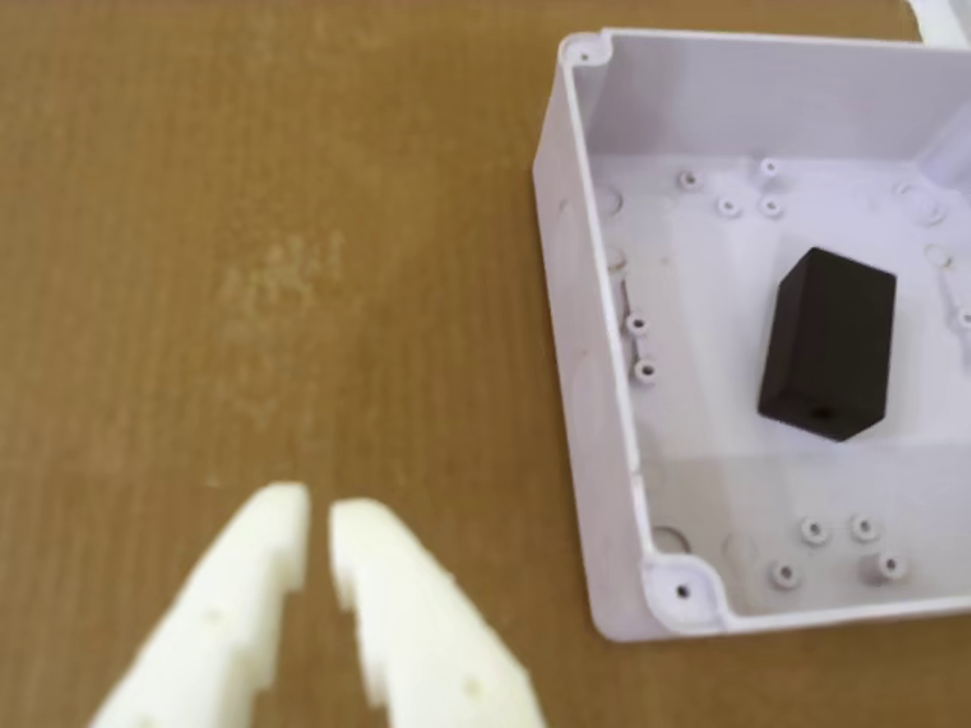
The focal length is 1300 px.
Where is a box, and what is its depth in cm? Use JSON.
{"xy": [593, 364], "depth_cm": 23.6}
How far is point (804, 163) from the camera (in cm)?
29.4
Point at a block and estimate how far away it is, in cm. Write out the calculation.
Location: (829, 345)
Edges: (817, 434), (848, 258)
Size in pixels = √((848 − 817)² + (434 − 258)²) = 179 px
Actual size ≈ 3.7 cm
Distance from the camera = focal length × actual size / size in pixels = 1300 × 3.7 / 179 = 26.9 cm
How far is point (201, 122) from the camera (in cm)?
28.5
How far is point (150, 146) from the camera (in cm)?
27.7
